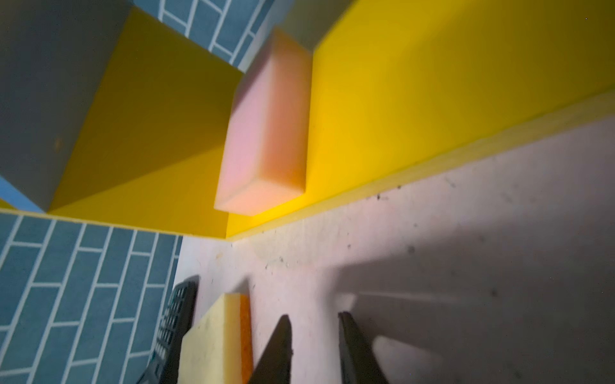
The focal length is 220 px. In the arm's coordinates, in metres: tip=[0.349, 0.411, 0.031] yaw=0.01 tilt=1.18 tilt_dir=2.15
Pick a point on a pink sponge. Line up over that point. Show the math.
Pink sponge: pixel (266, 133)
Going straight down, the gripper lands at: (332, 323)
Offset right in the picture ~ 0.001 m
Offset up in the picture ~ 0.083 m
Picture right, in the arm's axes = (cos(yaw), sin(yaw)) = (cos(0.01), sin(0.01)) = (1.000, 0.010)
Picture up, in the arm's axes = (-sin(yaw), cos(yaw)) = (-0.010, 1.000)
Move = offset right * picture right + offset up * picture up = 0.001 * (1.000, 0.010) + 0.083 * (-0.010, 1.000) = (0.000, 0.083) m
New position = tip + move = (0.349, 0.411) + (0.000, 0.083) = (0.349, 0.494) m
Length of the move = sqrt(0.000**2 + 0.083**2) = 0.083 m
Lined up already (within 0.02 m)? 0.083 >= 0.02, so no
